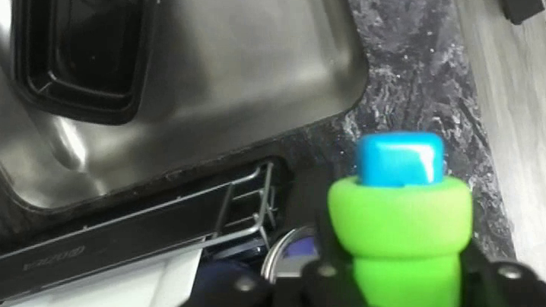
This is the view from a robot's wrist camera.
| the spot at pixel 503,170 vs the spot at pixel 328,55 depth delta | 33.3 in |
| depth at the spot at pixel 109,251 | 18.0 in |
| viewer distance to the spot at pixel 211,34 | 25.9 in |
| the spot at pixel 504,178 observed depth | 59.2 in |
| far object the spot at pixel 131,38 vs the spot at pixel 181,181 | the spot at pixel 131,38 |
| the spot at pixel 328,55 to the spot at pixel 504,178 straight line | 41.1 in |
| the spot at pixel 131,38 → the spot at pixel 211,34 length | 3.7 in |
